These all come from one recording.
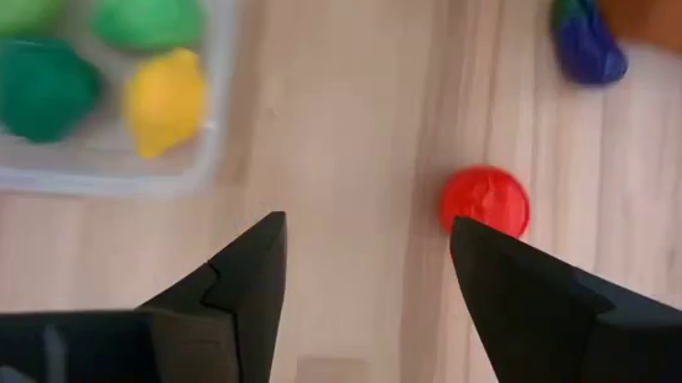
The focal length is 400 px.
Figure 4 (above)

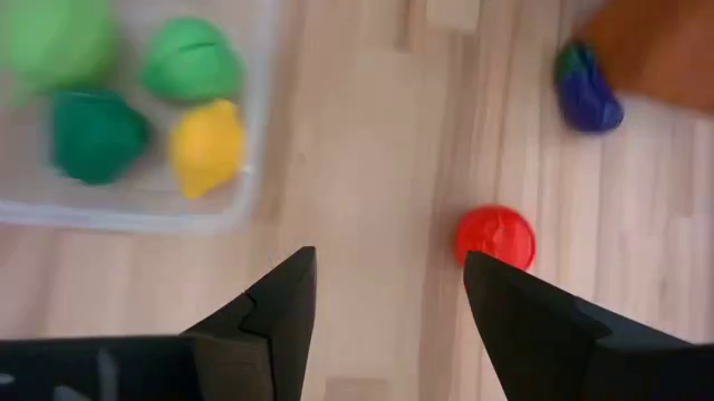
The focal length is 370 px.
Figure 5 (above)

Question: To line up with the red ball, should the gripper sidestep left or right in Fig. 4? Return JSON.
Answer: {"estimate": "right"}

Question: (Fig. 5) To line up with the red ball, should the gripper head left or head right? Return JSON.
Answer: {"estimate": "right"}

